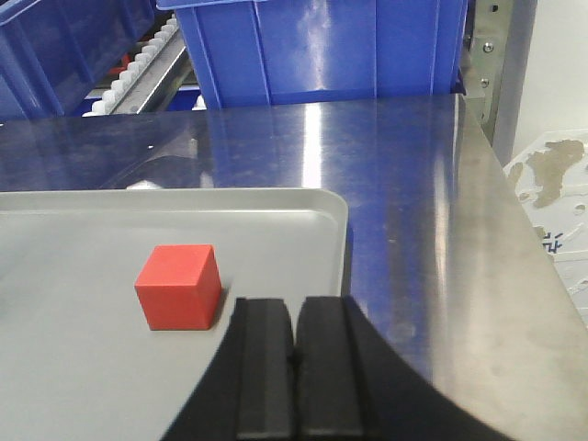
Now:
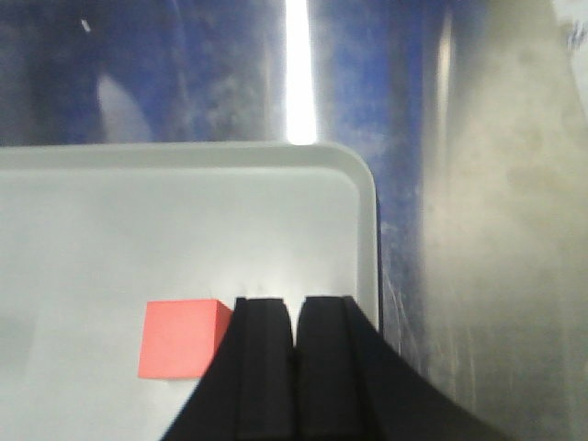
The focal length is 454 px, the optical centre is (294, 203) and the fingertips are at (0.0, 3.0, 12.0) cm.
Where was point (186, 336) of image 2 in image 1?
[182, 264]
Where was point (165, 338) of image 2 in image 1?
[166, 264]
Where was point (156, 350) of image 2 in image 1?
[155, 271]
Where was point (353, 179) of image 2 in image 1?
[335, 217]
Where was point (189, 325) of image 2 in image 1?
[187, 259]
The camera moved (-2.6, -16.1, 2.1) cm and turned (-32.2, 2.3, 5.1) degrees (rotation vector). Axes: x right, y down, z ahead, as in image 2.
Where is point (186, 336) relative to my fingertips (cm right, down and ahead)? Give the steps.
Same point in image 1: (182, 264)
Lens distortion: small
With the camera's turn undone = (182, 264) rotated by (32.2, -2.3, -5.1) degrees = (146, 7)
Shift in y = 7 - 336 = -329 px
Pixels from centre = 7 - 203 = -196 px
Depth = (focal length × move down - pixels from centre × move ahead) / shift = (454 × (-16.1) - (-196) × 2.1) / (-329) = (-7309.4 - (-411.6)) / (-329) = -6897.8 / (-329) = 21.0 cm
Right of the camera = (x - centre x) × depth / focal length = (186 - 294) × 21.0 / 454 = -5.0 cm
Down from the camera = (y - centre y) × depth / focal length = (336 - 203) × 21.0 / 454 = 6.2 cm
Offset = (right, down, depth) - fingertips = (-5.0, 6.2, 21.0) - (0.0, 3.0, 12.0) = (-5.0, 3.2, 9.0) cm
Between the fingers? no
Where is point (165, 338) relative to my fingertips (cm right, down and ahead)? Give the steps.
Same point in image 1: (166, 264)
Lens distortion: small
With the camera's turn undone = (166, 264) rotated by (32.2, -2.3, -5.1) degrees = (128, 9)
Shift in y = 9 - 338 = -329 px
Pixels from centre = 9 - 203 = -194 px
Depth = (focal length × move down - pixels from centre × move ahead) / shift = (454 × (-16.1) - (-194) × 2.1) / (-329) = (-7309.4 - (-407.4)) / (-329) = -6902 / (-329) = 21.0 cm
Right of the camera = (x - centre x) × depth / focal length = (165 - 294) × 21.0 / 454 = -6.0 cm
Down from the camera = (y - centre y) × depth / focal length = (338 - 203) × 21.0 / 454 = 6.2 cm
Offset = (right, down, depth) - fingertips = (-6.0, 6.2, 21.0) - (0.0, 3.0, 12.0) = (-6.0, 3.2, 9.0) cm
Between the fingers? no
